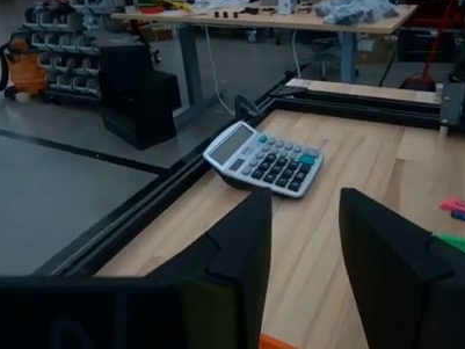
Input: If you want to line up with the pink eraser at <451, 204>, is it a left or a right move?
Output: Right
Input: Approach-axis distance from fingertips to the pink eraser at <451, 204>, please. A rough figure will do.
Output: Around 30 cm
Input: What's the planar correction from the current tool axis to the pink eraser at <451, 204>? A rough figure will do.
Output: Right: 20 cm; down: 16 cm
